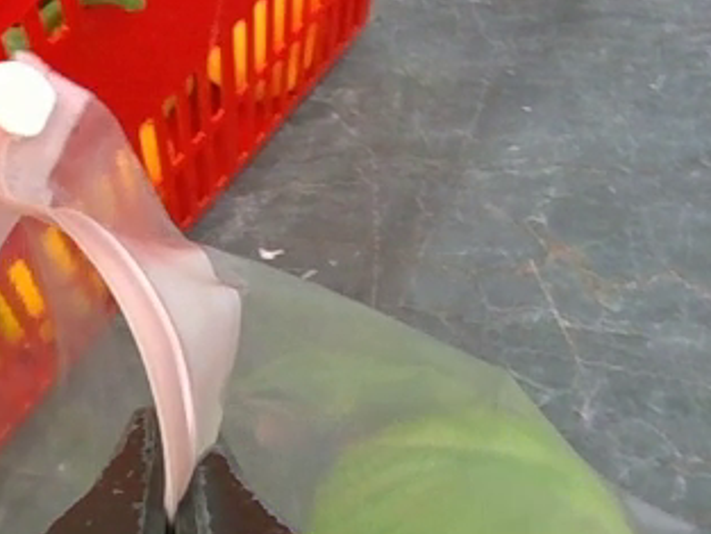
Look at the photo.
> please estimate depth for point [628, 105]
Tell me briefly.
That's 52.9 cm.
> Compute the depth of point [271, 57] in camera coordinates. Tell me briefly.
Depth: 45.5 cm.
> What's the camera's distance to point [637, 532]? Tell me briefly.
Around 40.5 cm.
> What depth does the camera see point [310, 146] at? Tell me briefly.
Somewhere near 51.6 cm.
> whats closer to the camera point [378, 369] or point [455, 48]
Tell me briefly.
Point [378, 369] is closer.
> Estimate the distance from the camera to point [373, 26]. Tell me briefly.
Its depth is about 56.1 cm.
> what's the real distance point [455, 48] to point [310, 146]
Tell me briefly.
roughly 10.0 cm
